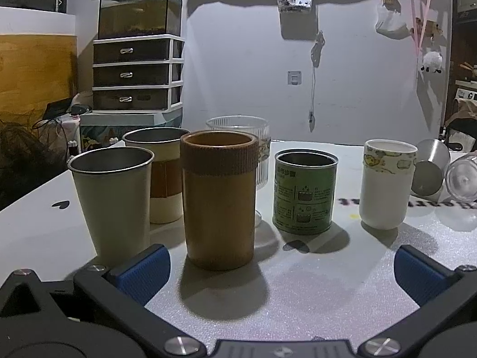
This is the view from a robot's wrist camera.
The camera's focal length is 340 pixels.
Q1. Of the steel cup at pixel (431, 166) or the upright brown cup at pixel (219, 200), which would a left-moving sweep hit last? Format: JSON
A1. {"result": "the upright brown cup"}

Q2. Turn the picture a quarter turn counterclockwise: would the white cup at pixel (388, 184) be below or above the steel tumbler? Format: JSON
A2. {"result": "above"}

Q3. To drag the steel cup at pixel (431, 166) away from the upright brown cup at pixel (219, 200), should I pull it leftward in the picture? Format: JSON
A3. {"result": "no"}

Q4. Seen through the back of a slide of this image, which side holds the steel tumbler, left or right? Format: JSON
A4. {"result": "right"}

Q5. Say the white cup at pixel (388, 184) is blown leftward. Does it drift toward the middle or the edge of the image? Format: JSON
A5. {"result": "the middle"}

